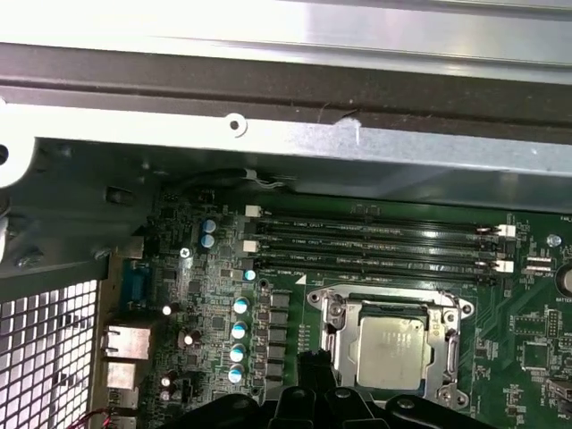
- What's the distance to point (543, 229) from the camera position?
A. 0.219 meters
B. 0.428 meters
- A
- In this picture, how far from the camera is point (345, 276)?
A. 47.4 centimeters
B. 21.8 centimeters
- B
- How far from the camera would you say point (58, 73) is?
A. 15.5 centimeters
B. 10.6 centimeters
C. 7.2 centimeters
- C
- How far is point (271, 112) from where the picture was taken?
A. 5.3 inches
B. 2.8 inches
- B
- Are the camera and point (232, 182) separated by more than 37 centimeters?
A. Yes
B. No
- B
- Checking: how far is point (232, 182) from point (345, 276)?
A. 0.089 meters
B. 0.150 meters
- A
